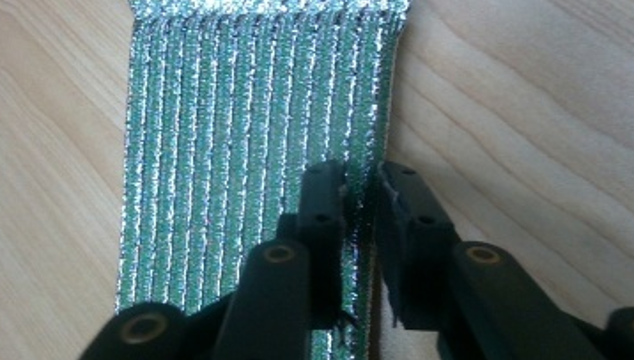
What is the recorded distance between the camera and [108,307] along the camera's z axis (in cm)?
15.9

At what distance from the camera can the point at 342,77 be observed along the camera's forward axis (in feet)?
0.325

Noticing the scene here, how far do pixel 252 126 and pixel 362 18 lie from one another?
0.141 feet

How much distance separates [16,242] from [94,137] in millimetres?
69

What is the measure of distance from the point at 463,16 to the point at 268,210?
7.9 cm

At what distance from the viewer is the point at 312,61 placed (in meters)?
0.102

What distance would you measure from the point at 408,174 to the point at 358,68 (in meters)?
0.030

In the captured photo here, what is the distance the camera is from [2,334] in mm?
184

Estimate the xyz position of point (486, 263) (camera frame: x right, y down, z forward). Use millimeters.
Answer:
(30, 15, 67)

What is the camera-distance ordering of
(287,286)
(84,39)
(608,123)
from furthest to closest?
1. (84,39)
2. (608,123)
3. (287,286)

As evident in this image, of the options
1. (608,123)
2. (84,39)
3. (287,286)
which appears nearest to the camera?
(287,286)

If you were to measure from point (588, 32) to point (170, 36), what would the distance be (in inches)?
4.75

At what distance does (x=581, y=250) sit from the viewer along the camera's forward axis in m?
0.101

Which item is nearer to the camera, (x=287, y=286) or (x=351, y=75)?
(x=287, y=286)

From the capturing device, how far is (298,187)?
0.356 feet

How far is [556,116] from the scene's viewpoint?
10.1cm

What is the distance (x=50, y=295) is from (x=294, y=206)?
136mm

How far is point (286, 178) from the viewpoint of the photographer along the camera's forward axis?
0.110 meters

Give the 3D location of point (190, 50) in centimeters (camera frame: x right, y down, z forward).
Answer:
(-4.0, -4.1, 12.1)

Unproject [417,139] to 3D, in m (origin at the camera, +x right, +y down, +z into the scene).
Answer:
(0.030, -0.012, 0.114)

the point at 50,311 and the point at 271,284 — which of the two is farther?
the point at 50,311

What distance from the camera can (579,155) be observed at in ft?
0.328

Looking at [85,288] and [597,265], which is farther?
[85,288]
